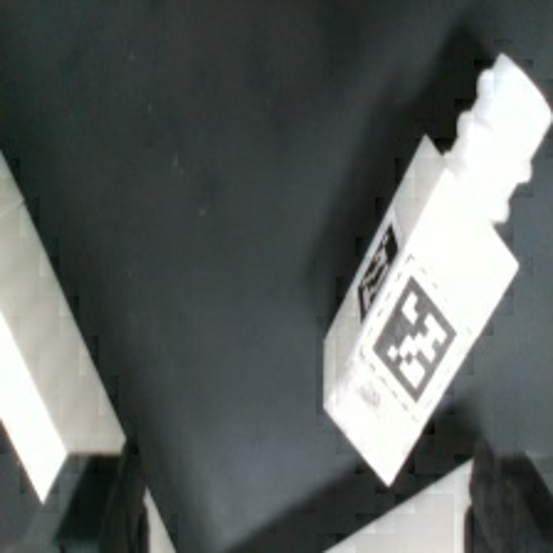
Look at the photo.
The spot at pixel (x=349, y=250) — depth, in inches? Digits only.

6.3

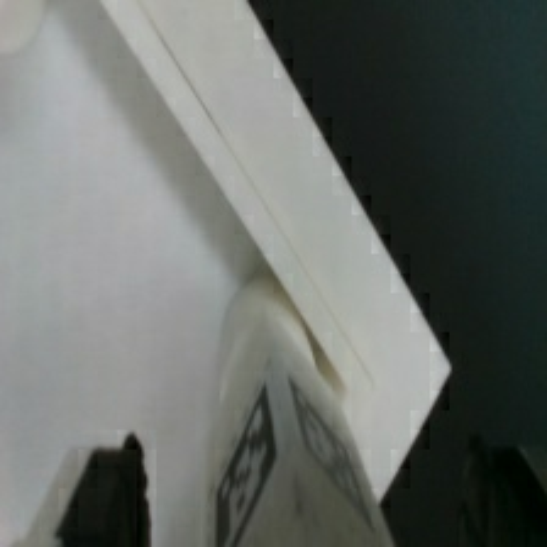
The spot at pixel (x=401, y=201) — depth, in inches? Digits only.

5.9

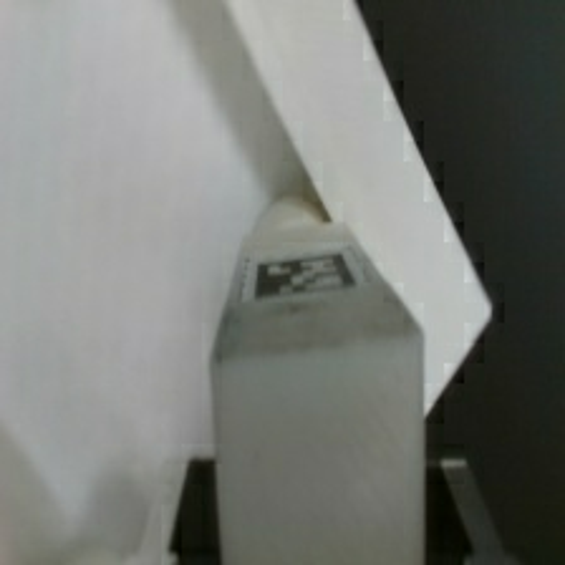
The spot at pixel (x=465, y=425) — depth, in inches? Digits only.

6.5

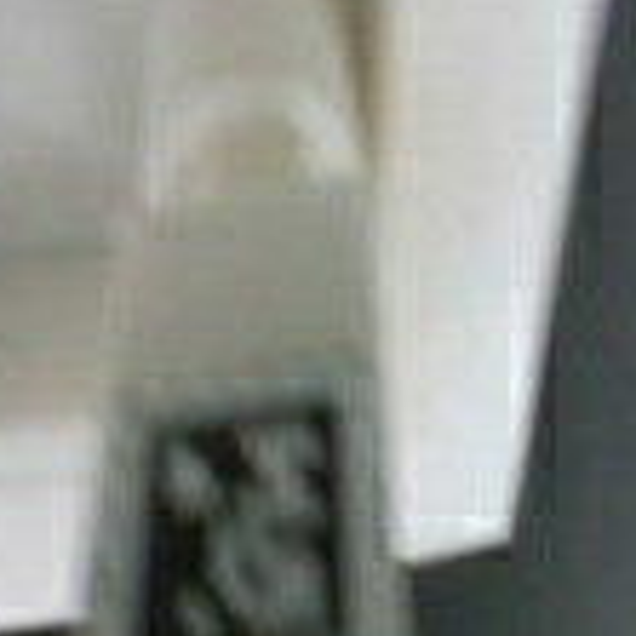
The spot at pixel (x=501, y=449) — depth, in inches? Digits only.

6.1

